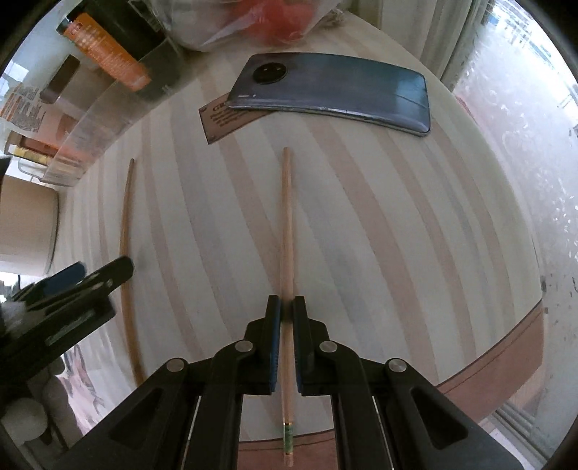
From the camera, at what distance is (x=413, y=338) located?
0.424 ft

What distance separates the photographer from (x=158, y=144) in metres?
0.19

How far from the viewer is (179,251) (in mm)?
166

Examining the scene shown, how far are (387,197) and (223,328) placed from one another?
0.498 ft

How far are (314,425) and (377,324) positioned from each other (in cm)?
9.3

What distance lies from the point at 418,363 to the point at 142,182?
292mm

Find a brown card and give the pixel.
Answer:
(220, 119)

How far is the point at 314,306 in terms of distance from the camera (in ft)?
0.47

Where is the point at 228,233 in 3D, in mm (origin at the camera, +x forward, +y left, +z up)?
(162, 44, 9)

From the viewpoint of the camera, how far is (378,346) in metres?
0.13

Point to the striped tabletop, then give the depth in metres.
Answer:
(379, 217), 0.145 metres

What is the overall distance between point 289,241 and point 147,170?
0.553 feet

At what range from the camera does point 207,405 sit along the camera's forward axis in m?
0.05

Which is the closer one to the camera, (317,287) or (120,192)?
(317,287)

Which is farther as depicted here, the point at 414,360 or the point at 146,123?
the point at 146,123

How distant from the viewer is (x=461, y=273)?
0.420 ft

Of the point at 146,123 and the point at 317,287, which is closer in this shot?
the point at 317,287

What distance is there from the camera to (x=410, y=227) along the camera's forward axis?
14.0cm

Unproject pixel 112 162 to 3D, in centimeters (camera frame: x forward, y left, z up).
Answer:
(20.6, 22.6, 10.6)

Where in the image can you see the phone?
(336,94)
